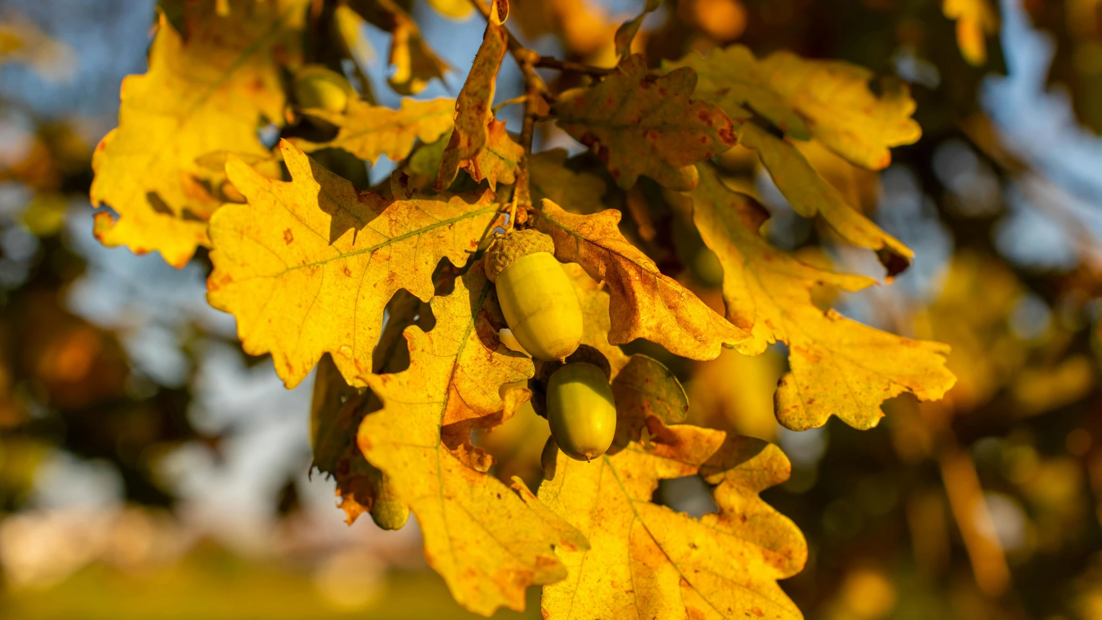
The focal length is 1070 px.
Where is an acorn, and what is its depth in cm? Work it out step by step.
Location: (535, 295)
Opposite edges: (509, 232), (563, 359)
Size in pixels = √((563 − 509)² + (359 − 232)²) = 138 px
Actual size ≈ 2.9 cm
Distance from the camera = focal length × actual size / size in pixels = 1070 × 2.9 / 138 = 22.5 cm
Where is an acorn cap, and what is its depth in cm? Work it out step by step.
Location: (515, 250)
Opposite edges: (485, 265), (547, 235)
Size in pixels = √((547 − 485)² + (265 − 235)²) = 69 px
Actual size ≈ 1.5 cm
Distance from the camera = focal length × actual size / size in pixels = 1070 × 1.5 / 69 = 23.3 cm
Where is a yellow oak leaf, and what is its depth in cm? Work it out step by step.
Location: (440, 475)
Opposite edges: (433, 299), (496, 607)
Size in pixels = √((496 − 433)² + (607 − 299)²) = 314 px
Actual size ≈ 6.3 cm
Distance from the camera = focal length × actual size / size in pixels = 1070 × 6.3 / 314 = 21.5 cm
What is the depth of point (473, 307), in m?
0.239
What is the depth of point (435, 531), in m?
0.204
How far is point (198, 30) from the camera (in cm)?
34.4
